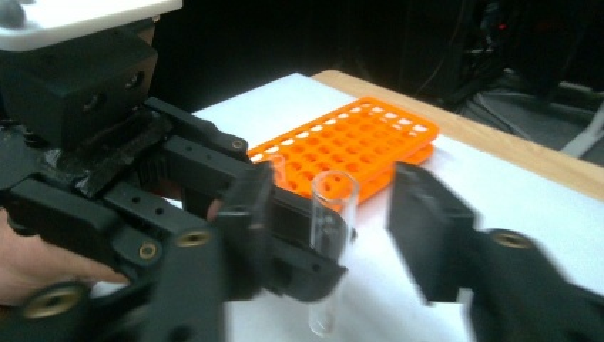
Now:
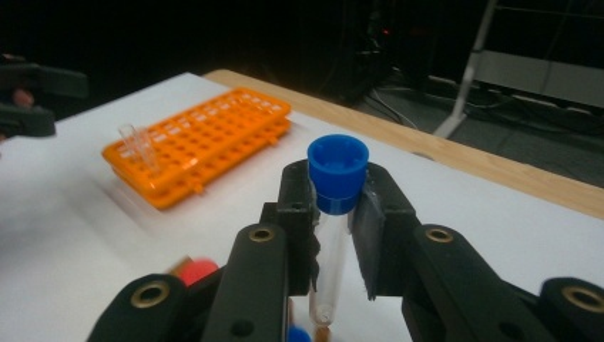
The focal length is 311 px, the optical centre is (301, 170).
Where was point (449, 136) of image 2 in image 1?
[582, 155]
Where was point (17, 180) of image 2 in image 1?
hidden
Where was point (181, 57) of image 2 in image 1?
[278, 52]
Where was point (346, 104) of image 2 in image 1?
[447, 109]
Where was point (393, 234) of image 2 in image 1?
on the gripper
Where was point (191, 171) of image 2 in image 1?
hidden
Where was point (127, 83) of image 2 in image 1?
[226, 76]
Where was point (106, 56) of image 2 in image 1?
[210, 49]
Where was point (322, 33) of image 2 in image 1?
[430, 28]
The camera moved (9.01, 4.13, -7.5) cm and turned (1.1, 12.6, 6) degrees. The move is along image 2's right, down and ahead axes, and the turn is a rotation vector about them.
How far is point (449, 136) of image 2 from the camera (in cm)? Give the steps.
Same point in image 1: (582, 155)
Lens distortion: small
With the camera's turn undone = (582, 155) rotated by (-1.1, -12.6, -6) degrees = (475, 141)
Disparity in x = 475 - 449 = 26 px
Pixels from centre = 475 - 301 = 174 px
Depth = (focal length * move right - pixels from centre * move ahead) / disparity = (311 * 9.01 - 174 * (-7.5)) / 26 = (2802.11 - (-1305)) / 26 = 4107.11 / 26 = 158.0 cm
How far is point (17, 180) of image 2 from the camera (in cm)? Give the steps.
Same point in image 1: hidden, so can't triangulate
Estimated depth: about 42.6 cm
